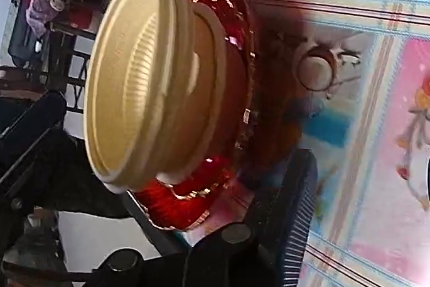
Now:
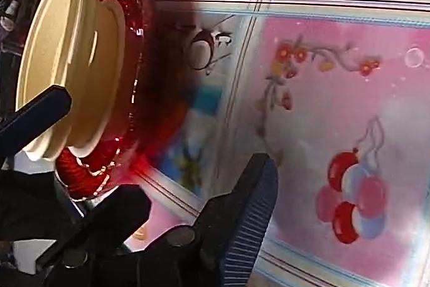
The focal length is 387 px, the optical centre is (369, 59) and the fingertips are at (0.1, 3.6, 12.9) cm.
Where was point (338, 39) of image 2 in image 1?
out of view
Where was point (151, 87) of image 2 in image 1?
[255, 107]
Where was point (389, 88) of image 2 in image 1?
out of view
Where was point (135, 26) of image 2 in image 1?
[229, 34]
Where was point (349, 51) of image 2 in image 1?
out of view
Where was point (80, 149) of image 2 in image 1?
[172, 176]
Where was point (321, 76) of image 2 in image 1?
out of view
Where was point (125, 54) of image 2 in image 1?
[228, 70]
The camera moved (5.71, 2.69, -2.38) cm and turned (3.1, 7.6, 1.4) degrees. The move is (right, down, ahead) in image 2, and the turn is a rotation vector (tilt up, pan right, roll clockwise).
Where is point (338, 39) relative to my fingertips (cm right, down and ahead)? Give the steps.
In image 1: out of view, so can't triangulate
Depth by eye ≈ 20.7 cm
Right of the camera = (x - centre x) · depth / focal length = (338 - 369) · 20.7 / 387 = -1.7 cm
Down from the camera = (y - centre y) · depth / focal length = (39 - 59) · 20.7 / 387 = -1.1 cm
Offset = (right, down, depth) - fingertips = (-1.7, -1.1, 20.7) - (0.1, 3.6, 12.9) = (-1.8, -4.7, 7.8) cm
Is that point where the fingertips would close? no
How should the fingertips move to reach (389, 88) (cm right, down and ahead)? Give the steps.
In image 1: out of view, so can't triangulate
Depth by eye ≈ 18.6 cm
Right of the camera = (x - centre x) · depth / focal length = (389 - 369) · 18.6 / 387 = 1.0 cm
Down from the camera = (y - centre y) · depth / focal length = (88 - 59) · 18.6 / 387 = 1.4 cm
Offset = (right, down, depth) - fingertips = (1.0, 1.4, 18.6) - (0.1, 3.6, 12.9) = (0.9, -2.2, 5.7) cm
Is that point where the fingertips would close? no
